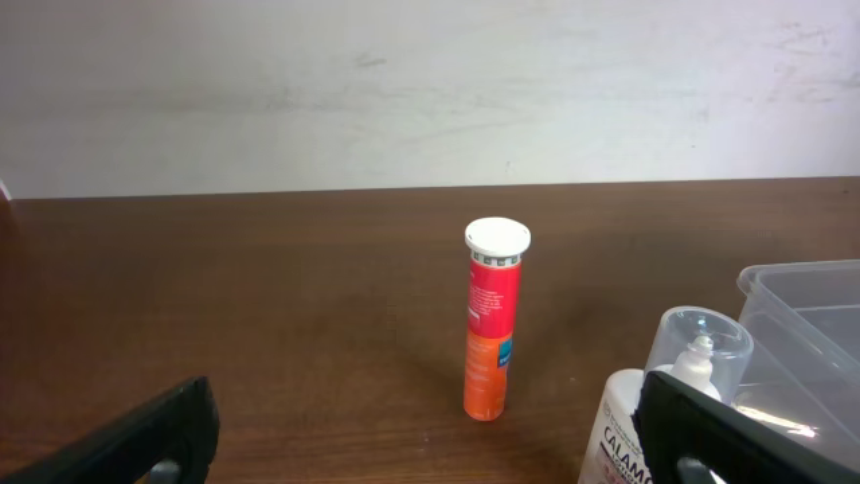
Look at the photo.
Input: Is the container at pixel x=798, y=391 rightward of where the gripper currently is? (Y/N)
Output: Y.
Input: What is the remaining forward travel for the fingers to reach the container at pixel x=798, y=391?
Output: About 11 centimetres.
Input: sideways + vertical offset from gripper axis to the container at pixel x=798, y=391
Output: Right 20 centimetres, then down 11 centimetres.
